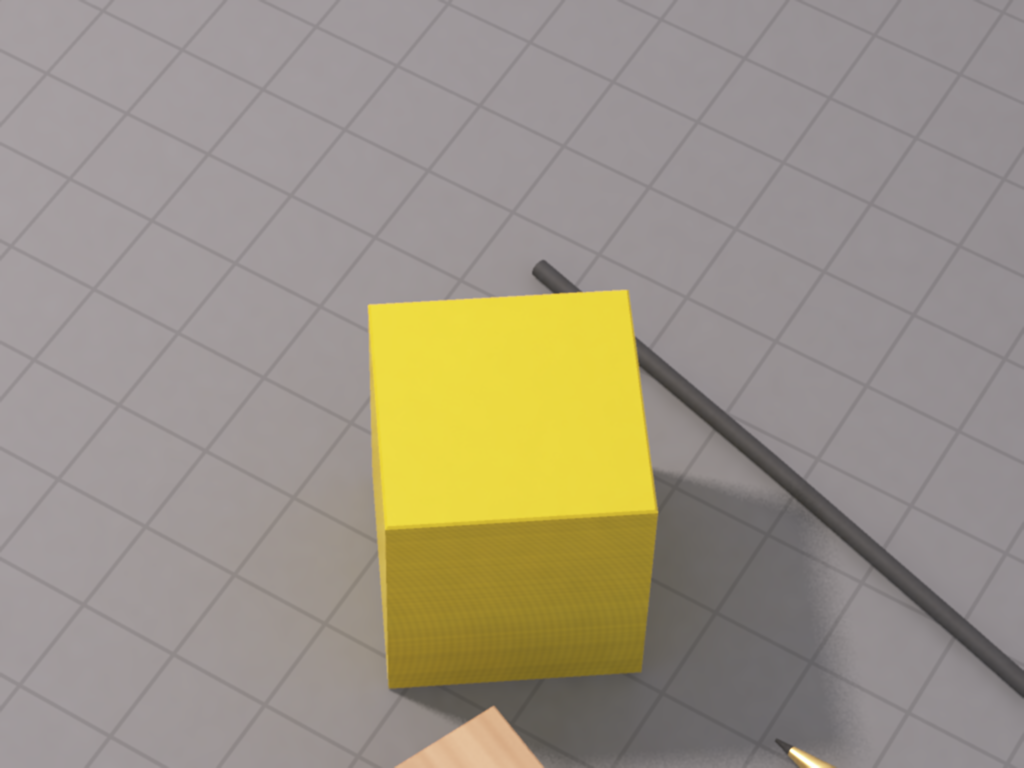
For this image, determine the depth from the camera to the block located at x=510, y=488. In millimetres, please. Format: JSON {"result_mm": 686}
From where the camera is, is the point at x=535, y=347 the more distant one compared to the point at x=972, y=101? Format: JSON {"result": false}
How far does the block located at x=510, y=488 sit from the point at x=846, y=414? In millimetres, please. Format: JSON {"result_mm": 122}
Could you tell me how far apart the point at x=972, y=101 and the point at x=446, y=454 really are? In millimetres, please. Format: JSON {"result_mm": 210}
